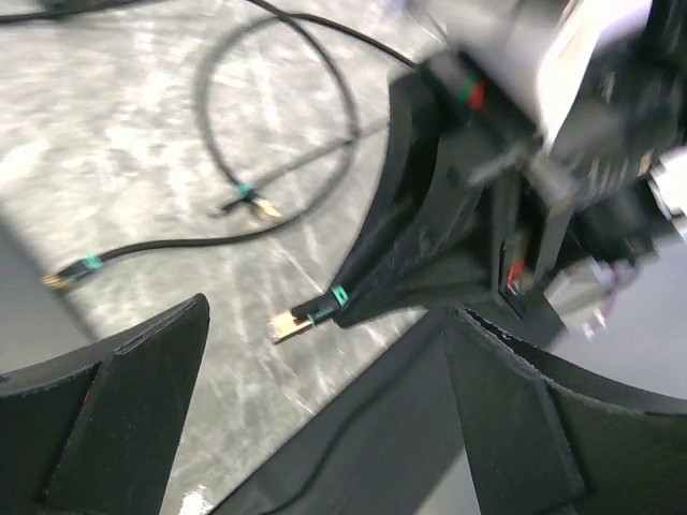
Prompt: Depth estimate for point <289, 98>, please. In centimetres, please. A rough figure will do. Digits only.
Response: 44

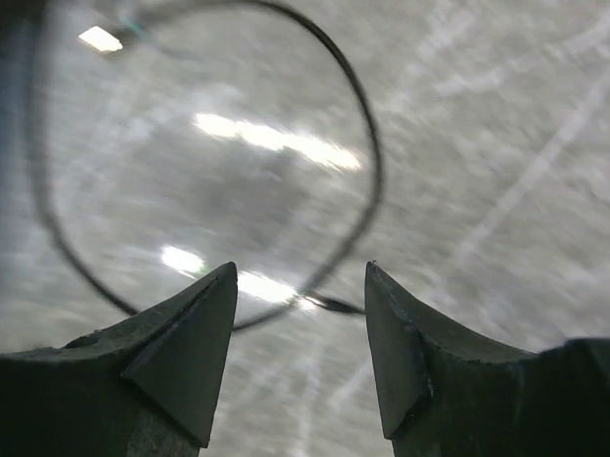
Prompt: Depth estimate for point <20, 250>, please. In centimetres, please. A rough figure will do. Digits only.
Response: 35

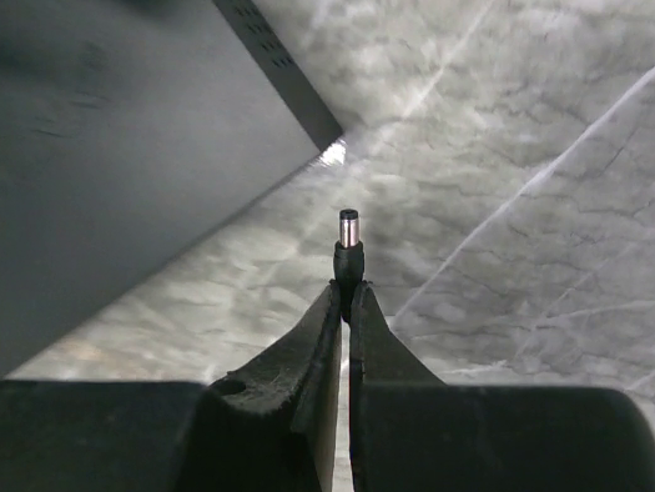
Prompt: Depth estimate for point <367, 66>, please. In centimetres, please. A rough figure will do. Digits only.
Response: 13

